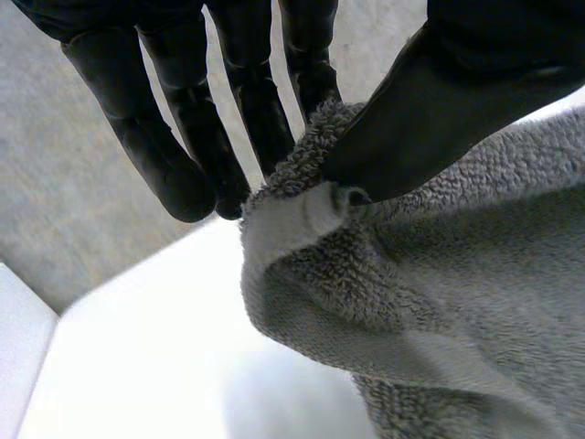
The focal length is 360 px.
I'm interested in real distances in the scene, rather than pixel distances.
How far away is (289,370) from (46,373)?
0.386m

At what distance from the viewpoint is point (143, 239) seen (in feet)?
2.161

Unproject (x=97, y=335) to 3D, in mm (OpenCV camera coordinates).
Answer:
(-284, 163, 516)

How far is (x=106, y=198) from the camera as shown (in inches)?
24.07

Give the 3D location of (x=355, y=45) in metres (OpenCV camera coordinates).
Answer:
(0.119, -0.341, 0.687)

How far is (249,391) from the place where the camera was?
32.3 cm

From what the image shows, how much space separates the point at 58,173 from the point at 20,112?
9.9cm

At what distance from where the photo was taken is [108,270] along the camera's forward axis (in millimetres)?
652

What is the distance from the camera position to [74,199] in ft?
1.949

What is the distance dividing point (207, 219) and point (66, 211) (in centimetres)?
23.7

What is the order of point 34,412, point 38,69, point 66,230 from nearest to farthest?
1. point 34,412
2. point 38,69
3. point 66,230

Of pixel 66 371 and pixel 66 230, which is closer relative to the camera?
pixel 66 371

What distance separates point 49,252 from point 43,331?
0.425 ft

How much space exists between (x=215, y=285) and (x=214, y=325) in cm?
8.1

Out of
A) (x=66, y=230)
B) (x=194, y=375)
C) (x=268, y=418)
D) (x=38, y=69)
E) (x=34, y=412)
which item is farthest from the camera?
(x=66, y=230)

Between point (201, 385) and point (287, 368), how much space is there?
0.093 m

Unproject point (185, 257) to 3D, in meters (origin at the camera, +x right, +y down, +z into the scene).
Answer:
(-0.183, 0.059, 0.606)

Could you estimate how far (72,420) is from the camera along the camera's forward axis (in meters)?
0.391

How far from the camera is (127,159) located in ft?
1.983

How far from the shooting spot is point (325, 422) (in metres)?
0.276

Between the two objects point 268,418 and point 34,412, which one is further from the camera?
point 34,412

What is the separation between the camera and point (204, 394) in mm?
343

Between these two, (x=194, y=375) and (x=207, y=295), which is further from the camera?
(x=207, y=295)
